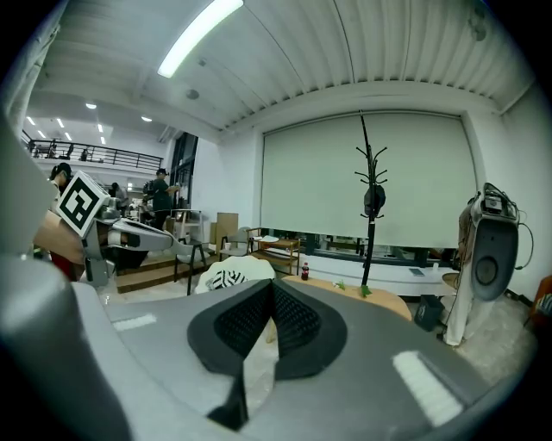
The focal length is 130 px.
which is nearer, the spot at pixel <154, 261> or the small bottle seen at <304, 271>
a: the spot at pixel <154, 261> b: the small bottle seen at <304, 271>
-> b
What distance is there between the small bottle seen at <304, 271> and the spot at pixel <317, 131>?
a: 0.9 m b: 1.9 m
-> b
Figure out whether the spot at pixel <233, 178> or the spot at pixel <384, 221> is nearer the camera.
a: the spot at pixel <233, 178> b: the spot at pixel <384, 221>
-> b
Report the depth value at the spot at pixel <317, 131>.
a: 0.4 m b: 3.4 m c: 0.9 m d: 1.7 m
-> d
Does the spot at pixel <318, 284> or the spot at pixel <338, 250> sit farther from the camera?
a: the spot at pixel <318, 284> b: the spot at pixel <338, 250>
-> b
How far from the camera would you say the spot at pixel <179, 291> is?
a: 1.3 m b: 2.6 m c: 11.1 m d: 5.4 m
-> a
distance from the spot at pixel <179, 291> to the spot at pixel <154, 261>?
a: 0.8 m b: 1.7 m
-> a
